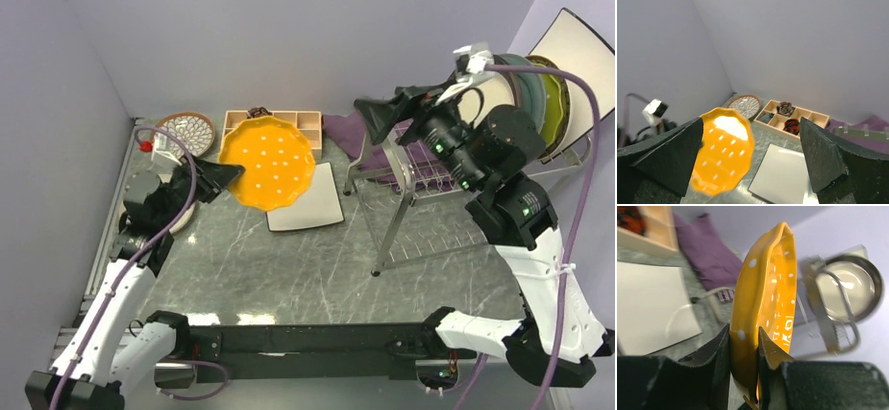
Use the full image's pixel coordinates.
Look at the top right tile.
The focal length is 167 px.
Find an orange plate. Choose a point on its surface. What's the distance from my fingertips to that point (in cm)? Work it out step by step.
Where the fingertips would meet: at (750, 122), depth: about 14.9 cm
Orange plate: at (721, 153), depth: about 39.9 cm
Ahead = object depth - fingertip depth = 39.9 - 14.9 = 25.0 cm
Right of the fingertips: about -7.7 cm
Down from the fingertips: about 10.6 cm
Total distance = sqrt(ahead^2 + right^2 + down^2) = sqrt(25.0^2 + (-7.7)^2 + 10.6^2) = 28.2 cm
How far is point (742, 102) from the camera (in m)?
0.994
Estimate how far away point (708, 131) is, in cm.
43.4
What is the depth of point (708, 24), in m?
0.850
